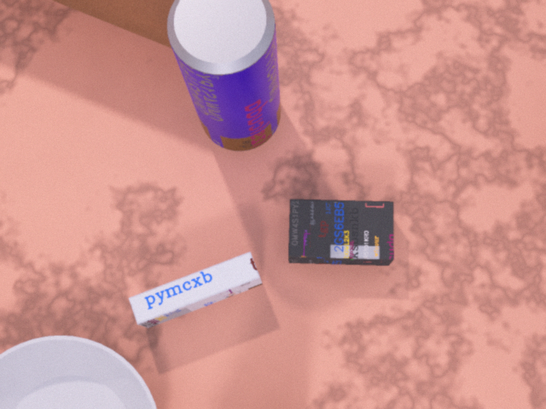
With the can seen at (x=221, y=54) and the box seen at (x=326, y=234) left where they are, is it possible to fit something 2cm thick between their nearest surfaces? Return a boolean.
true
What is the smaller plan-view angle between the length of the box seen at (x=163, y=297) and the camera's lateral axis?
approximately 21 degrees
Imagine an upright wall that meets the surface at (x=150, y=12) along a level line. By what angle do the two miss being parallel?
approximately 0 degrees
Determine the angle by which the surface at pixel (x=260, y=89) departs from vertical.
approximately 0 degrees
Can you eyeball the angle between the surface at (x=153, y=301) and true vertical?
approximately 90 degrees
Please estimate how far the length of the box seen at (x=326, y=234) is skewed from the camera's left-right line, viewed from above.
approximately 2 degrees
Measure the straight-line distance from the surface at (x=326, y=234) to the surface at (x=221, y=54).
approximately 14cm
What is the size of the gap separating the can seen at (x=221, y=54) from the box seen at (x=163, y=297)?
approximately 7cm
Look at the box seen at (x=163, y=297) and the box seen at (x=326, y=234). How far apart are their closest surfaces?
approximately 2cm
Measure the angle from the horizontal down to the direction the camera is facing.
approximately 77 degrees
